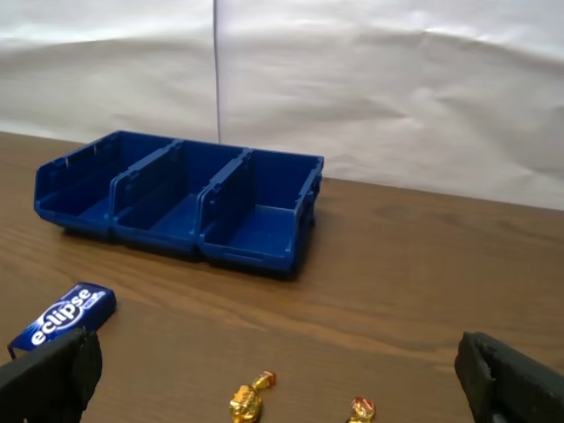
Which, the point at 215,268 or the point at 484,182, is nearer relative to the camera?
the point at 215,268

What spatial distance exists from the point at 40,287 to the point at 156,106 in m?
0.36

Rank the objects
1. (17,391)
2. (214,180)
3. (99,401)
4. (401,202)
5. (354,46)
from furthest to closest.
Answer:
1. (401,202)
2. (354,46)
3. (214,180)
4. (99,401)
5. (17,391)

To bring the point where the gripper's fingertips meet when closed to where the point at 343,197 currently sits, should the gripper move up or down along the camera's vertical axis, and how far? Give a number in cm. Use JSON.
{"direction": "up", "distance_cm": 5.1}

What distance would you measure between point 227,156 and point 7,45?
0.48m

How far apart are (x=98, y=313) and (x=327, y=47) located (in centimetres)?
42.5

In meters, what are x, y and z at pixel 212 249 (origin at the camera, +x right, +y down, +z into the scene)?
(-0.069, 0.038, 0.381)

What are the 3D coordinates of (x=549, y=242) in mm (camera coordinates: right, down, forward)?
(338, 39, 482)

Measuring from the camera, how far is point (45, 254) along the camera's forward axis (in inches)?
16.20

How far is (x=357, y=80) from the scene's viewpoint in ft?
1.75

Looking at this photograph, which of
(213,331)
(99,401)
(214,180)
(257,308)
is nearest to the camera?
(99,401)

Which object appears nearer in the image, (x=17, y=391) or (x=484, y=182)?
(x=17, y=391)

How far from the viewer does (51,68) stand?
2.162ft

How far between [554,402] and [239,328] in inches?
11.34

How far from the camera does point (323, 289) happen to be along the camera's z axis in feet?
1.26

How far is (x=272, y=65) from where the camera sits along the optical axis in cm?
55.1

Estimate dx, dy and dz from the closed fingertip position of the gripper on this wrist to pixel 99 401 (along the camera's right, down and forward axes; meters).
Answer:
(-0.128, 0.101, 0.167)

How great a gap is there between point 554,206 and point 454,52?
0.28 metres

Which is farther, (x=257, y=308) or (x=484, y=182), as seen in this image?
(x=484, y=182)

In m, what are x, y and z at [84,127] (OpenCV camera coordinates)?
(-0.359, -0.152, 0.695)

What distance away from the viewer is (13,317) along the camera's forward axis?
1.084 feet

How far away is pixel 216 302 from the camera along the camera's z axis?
1.179ft

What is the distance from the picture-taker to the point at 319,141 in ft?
1.93

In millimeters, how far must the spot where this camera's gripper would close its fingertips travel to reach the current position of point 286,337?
239

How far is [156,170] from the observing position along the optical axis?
0.46 m

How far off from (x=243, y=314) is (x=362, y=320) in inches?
4.25

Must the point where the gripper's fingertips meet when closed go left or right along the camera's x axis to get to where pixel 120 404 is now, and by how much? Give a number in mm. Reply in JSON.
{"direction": "left", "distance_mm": 113}
